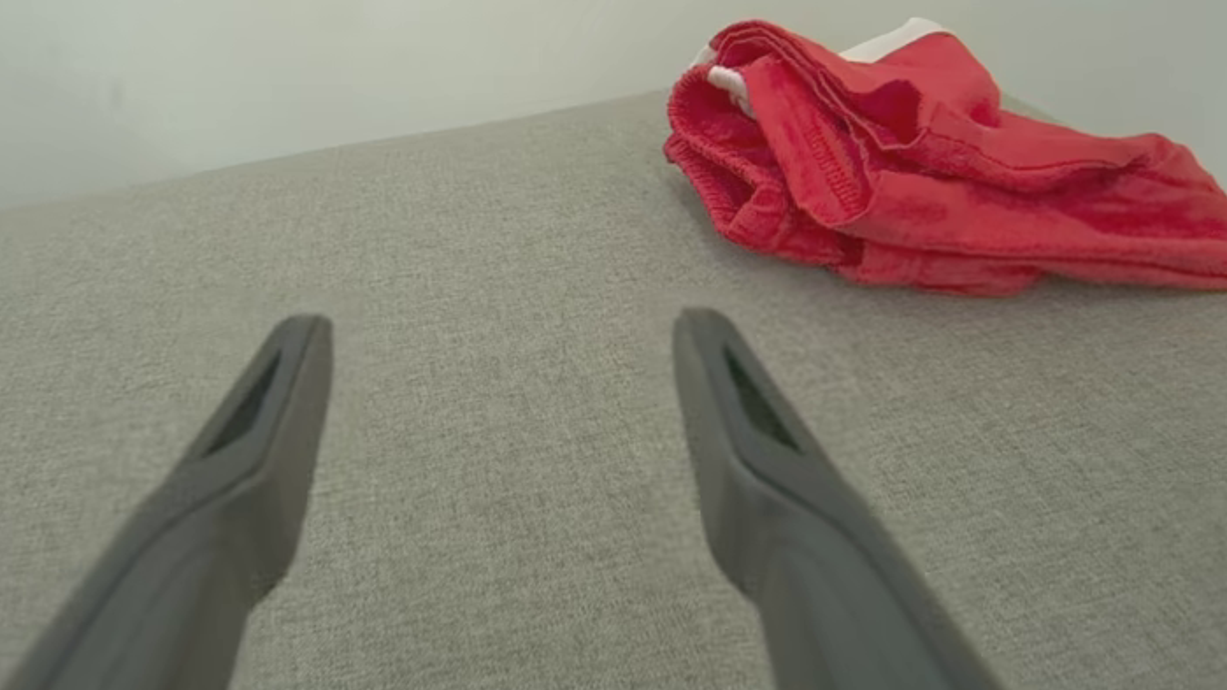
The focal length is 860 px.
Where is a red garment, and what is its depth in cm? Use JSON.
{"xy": [887, 181], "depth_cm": 23.9}
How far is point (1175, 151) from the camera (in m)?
0.269
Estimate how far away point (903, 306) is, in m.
0.268
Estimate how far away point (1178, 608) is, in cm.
17.8
